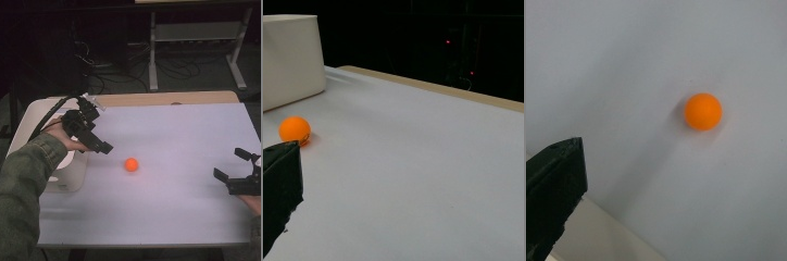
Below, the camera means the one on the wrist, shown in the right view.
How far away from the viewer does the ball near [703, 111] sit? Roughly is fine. about 24 centimetres
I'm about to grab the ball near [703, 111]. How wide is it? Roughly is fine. about 4 centimetres
